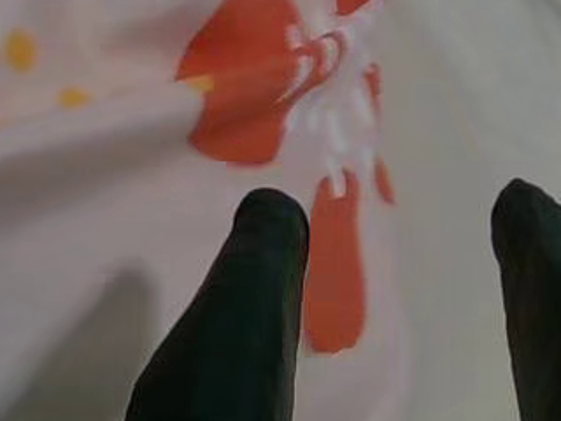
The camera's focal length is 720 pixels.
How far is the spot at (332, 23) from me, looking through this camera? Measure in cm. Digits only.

25.6

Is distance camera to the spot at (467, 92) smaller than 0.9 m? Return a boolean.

True

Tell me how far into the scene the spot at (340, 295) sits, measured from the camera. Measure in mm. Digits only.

235

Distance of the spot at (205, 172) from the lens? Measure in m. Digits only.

0.188

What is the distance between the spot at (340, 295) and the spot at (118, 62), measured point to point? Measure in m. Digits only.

0.107

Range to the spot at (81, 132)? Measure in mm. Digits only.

146

